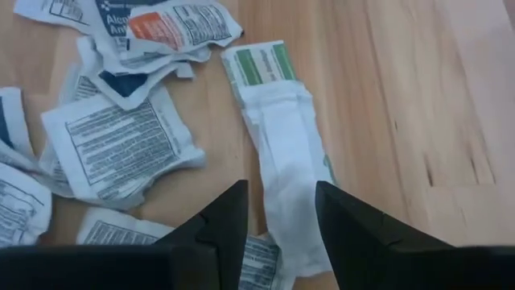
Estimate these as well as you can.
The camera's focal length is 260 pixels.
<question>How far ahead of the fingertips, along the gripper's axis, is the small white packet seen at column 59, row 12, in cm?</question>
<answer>About 4.5 centimeters, forward only.</answer>
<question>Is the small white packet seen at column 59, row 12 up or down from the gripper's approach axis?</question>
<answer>It's up in the gripper's frame.</answer>
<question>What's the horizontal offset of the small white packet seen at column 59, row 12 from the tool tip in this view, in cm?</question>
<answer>Approximately 10.7 centimeters to the left.</answer>
